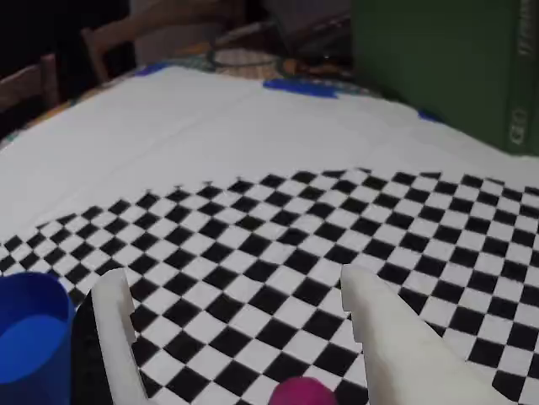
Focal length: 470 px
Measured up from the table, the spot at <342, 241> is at 0 mm.
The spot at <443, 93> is 35 mm above the table.
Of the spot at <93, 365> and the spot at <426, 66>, the spot at <426, 66> is lower.
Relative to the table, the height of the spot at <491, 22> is 134 mm.
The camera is 213 mm above the table.
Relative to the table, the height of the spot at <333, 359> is 0 mm.
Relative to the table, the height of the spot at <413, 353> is 146 mm.
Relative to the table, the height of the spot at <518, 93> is 69 mm.
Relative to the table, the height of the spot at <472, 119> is 21 mm.
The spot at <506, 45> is 115 mm above the table.
